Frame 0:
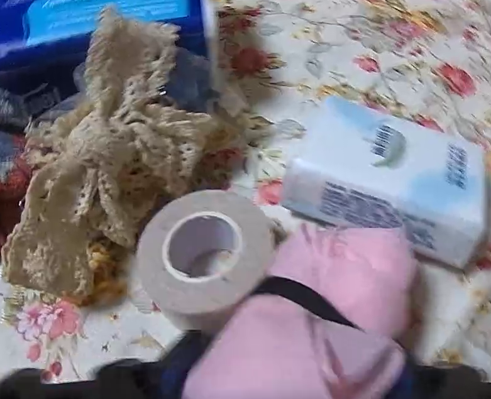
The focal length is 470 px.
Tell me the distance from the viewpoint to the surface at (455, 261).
Approx. 15.9 centimeters
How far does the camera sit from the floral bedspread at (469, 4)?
Approx. 29.1 centimeters
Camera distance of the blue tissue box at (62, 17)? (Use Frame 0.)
Approx. 18.2 centimeters
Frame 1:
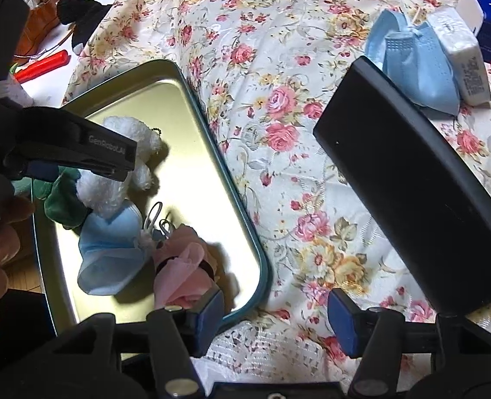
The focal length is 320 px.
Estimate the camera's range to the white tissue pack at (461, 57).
Approx. 17.1 centimeters
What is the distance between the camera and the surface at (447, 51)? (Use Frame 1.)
Approx. 17.4 centimeters
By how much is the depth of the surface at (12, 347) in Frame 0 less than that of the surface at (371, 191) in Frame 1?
3.7 centimeters
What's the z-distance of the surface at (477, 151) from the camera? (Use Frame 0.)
Approx. 16.7 centimeters
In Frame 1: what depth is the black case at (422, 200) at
Approx. 16.0 centimeters
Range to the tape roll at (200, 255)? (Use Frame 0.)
Approx. 16.3 centimeters
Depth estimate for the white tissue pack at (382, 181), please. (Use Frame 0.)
Approx. 15.6 centimeters
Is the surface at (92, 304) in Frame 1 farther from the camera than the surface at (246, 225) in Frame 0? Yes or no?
Yes
